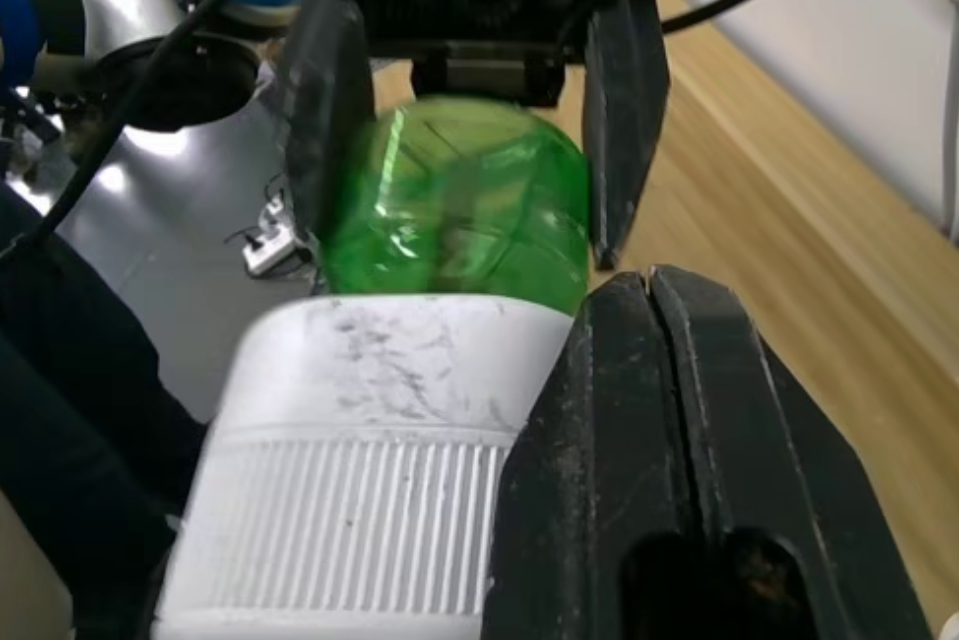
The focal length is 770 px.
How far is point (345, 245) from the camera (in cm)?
12.7
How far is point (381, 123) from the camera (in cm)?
14.3
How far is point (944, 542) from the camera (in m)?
0.344
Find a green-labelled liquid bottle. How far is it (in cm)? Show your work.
Position in the image: (463, 192)
Opposite edges: (342, 190), (587, 211)
Span in pixels = sqrt((587 - 342)**2 + (211 - 190)**2) = 246 px
Physical span ~ 4.4 cm
Distance from the camera = focal length * physical span / span in pixels = 770 * 4.4 / 246 = 13.8 cm
